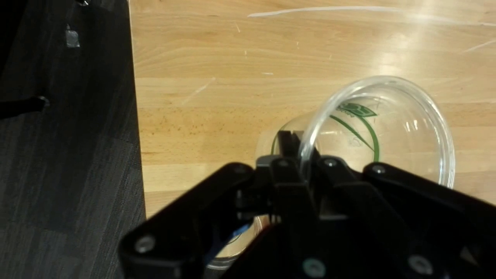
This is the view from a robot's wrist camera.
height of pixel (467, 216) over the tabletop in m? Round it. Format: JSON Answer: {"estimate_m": 0.35}
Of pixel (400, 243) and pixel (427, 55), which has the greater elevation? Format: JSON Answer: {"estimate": "pixel (400, 243)"}
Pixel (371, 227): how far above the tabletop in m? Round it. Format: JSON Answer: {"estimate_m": 0.36}
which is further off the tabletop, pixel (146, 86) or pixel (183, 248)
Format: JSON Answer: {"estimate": "pixel (183, 248)"}
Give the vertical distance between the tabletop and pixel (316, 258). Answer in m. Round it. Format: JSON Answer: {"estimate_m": 0.37}
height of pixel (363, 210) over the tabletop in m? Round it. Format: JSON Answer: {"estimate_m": 0.35}
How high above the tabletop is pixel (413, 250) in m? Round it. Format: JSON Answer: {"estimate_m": 0.37}
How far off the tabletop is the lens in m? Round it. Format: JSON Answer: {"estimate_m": 0.43}
